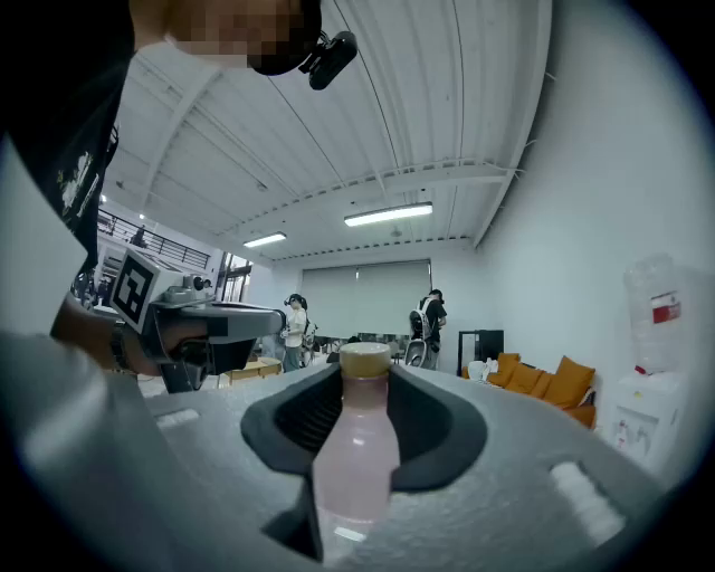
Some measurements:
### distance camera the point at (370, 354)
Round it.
about 0.1m

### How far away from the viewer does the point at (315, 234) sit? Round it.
about 3.6m

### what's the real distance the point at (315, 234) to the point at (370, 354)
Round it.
about 3.8m

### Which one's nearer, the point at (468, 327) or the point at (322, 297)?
the point at (468, 327)

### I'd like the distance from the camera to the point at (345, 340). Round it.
about 4.2m

